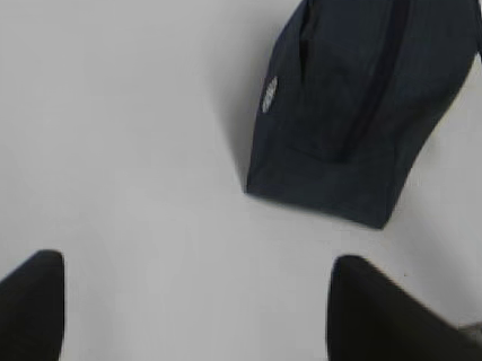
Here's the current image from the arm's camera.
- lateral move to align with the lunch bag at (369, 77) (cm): right 10.9
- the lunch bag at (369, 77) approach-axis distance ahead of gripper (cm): 23.6
